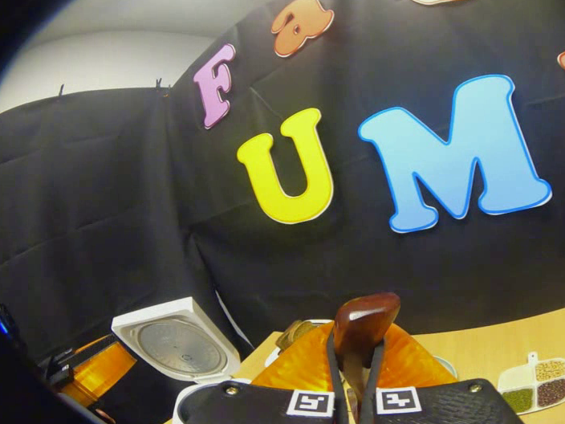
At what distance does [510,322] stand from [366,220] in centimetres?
47.0

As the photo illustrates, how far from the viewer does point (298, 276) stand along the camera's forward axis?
0.729m

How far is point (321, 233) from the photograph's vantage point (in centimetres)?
63.9

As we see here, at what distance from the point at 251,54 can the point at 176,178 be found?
60.6 centimetres

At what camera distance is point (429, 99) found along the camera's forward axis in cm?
39.3

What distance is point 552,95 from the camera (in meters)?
0.215

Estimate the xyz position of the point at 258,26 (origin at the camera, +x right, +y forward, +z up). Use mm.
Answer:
(-138, 642, 681)

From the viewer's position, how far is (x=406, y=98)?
0.424 meters

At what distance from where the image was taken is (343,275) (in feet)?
2.062

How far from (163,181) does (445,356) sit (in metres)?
1.139

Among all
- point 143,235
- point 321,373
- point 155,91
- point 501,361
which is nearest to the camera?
point 321,373

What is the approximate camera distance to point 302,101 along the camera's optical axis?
0.587 metres

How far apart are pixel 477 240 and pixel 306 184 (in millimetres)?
426

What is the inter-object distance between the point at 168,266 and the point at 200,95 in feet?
2.480

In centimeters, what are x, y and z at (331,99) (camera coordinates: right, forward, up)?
(10.0, 53.4, 29.6)

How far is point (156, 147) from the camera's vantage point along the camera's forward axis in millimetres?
972

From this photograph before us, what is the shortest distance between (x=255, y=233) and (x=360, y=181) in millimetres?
392

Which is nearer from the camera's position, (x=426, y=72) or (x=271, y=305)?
(x=426, y=72)

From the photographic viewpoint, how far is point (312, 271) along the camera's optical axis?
690mm

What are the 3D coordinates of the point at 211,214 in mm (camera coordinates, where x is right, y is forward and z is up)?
(-263, 919, -8)

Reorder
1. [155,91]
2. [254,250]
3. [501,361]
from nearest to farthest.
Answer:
[501,361]
[254,250]
[155,91]

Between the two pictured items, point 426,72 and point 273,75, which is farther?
point 273,75

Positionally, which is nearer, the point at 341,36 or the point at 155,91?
the point at 341,36
